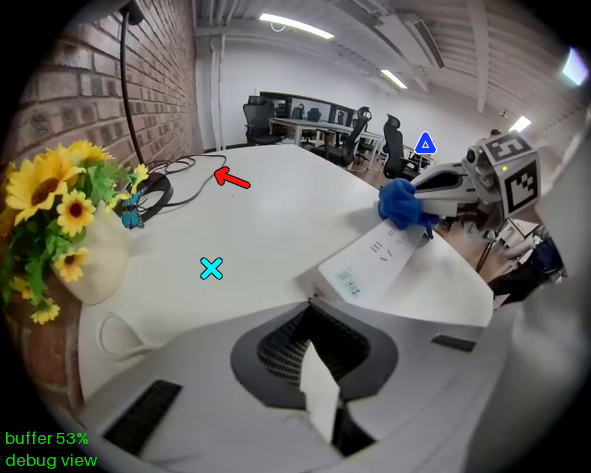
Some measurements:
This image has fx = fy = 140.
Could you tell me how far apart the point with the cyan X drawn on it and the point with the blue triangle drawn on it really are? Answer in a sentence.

The real-world distance between the point with the cyan X drawn on it and the point with the blue triangle drawn on it is approximately 457.9cm.

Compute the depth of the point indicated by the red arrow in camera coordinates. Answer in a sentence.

In this image, the depth of the point indicated by the red arrow is roughly 28.4cm.

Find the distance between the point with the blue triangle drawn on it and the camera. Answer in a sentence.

The point with the blue triangle drawn on it sits 255.7cm from the camera.

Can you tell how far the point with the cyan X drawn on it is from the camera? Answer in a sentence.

The z-distance from the camera to the point with the cyan X drawn on it is 12.7cm.

